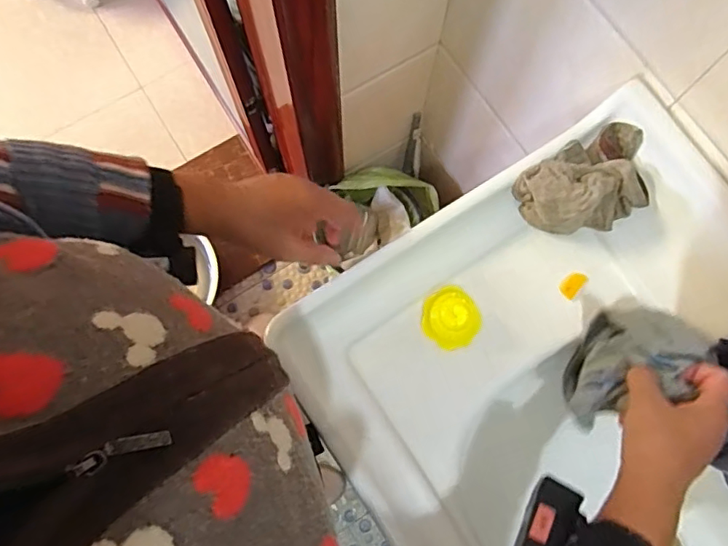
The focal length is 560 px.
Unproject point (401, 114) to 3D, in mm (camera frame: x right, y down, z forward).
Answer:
(73, -310, 1097)

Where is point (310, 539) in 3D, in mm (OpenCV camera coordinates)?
(-24, 118, 249)

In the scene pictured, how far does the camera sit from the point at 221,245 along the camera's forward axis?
134.5 cm

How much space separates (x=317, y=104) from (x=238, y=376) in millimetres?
623

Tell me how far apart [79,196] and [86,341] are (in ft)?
0.743

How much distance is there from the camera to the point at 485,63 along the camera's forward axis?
0.836 metres

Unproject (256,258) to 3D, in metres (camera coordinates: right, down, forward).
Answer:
(-0.269, -0.036, 1.401)

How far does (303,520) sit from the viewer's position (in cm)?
25.0

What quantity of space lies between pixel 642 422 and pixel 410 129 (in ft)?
2.760

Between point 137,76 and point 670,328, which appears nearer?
point 670,328

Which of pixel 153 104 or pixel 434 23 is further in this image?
pixel 153 104

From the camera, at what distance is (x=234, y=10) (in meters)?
0.929

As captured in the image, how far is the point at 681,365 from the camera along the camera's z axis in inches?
18.63

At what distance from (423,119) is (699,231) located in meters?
0.651

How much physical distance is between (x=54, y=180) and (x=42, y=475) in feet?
0.933

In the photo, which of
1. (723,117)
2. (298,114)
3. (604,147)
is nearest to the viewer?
(723,117)

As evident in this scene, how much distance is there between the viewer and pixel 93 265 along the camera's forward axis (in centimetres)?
24.9

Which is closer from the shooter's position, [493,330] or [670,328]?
[670,328]

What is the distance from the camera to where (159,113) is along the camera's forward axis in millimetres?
1524

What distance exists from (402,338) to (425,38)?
21.00 inches

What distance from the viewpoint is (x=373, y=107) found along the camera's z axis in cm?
100.2

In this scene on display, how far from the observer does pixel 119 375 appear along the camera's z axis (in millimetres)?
212

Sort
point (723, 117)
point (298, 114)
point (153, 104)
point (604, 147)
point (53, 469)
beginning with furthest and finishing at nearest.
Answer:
point (153, 104)
point (298, 114)
point (604, 147)
point (723, 117)
point (53, 469)
